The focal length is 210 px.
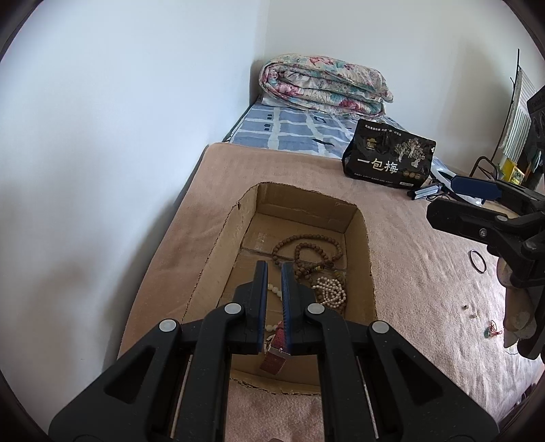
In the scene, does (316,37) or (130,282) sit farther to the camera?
(316,37)

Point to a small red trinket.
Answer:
(493,328)

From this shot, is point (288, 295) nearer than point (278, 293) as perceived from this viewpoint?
Yes

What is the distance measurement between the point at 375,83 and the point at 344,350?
118.2 cm

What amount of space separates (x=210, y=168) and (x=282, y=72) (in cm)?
76.4

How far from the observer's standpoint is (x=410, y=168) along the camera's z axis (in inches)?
17.28

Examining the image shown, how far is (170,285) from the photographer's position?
9.33 inches

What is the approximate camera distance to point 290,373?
0.175 meters

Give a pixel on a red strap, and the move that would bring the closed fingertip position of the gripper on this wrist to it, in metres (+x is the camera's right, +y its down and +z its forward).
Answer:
(271,357), offset (-0.001, 0.085, 0.017)

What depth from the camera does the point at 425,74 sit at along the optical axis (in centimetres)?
105.7

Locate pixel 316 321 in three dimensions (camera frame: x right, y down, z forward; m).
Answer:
(0.017, 0.041, 0.072)

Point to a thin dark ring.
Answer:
(477,261)

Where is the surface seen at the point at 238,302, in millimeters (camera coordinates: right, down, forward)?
(-15, 38, 86)

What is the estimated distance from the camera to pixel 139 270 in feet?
0.841

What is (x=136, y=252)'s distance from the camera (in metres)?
0.249

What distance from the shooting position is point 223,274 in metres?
0.242

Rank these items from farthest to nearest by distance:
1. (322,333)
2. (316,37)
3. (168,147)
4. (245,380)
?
(316,37) > (168,147) > (245,380) > (322,333)

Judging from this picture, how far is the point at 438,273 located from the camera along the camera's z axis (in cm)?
28.6

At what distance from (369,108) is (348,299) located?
1.103m

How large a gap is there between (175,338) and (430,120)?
2.079 metres
